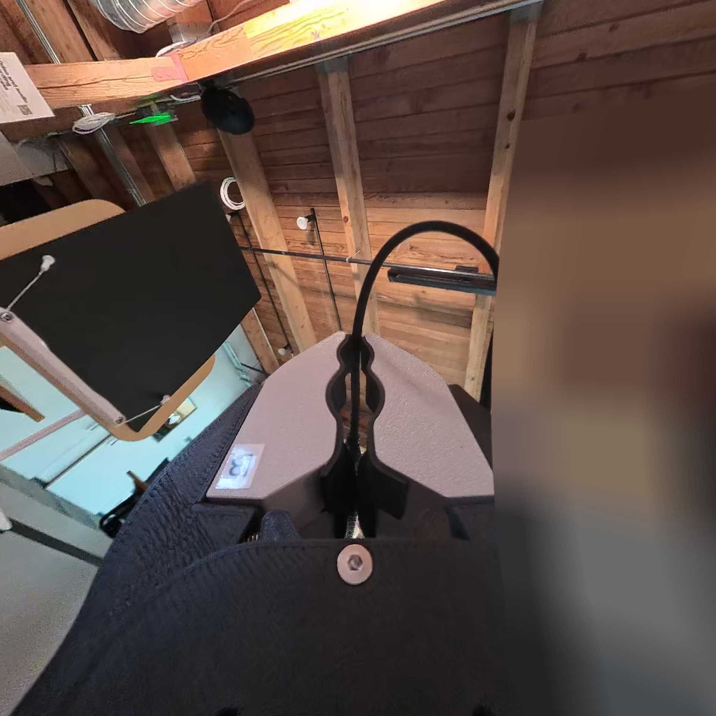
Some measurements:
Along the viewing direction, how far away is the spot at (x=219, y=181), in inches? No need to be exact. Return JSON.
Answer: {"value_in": 145}
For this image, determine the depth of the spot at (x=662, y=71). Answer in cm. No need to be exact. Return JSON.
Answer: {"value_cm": 153}
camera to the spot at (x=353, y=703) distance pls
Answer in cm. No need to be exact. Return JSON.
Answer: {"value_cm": 4}
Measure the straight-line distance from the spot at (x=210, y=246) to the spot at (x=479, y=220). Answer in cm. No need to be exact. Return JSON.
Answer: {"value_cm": 238}
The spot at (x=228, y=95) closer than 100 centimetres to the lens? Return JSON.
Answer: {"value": false}
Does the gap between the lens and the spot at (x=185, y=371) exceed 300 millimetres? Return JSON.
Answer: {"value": true}
